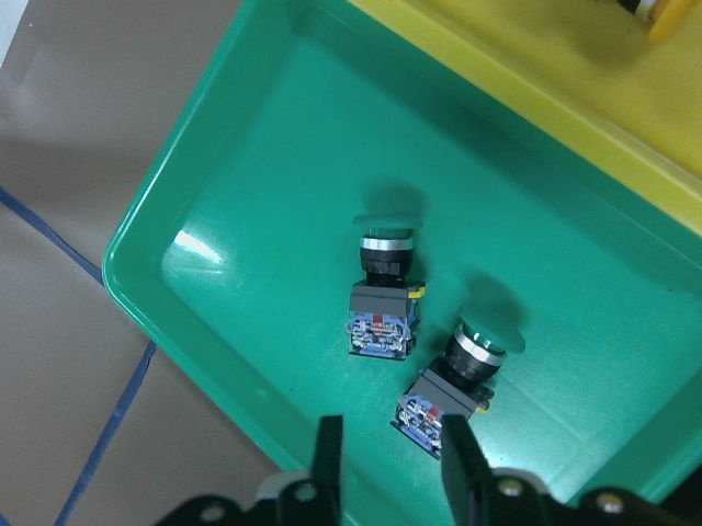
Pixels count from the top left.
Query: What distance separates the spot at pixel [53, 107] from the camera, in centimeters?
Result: 38.2
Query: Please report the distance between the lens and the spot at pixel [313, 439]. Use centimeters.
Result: 31.8
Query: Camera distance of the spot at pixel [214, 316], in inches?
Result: 13.5
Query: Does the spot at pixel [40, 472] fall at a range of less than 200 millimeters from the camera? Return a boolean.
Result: false
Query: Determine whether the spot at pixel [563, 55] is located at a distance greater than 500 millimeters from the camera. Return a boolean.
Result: false
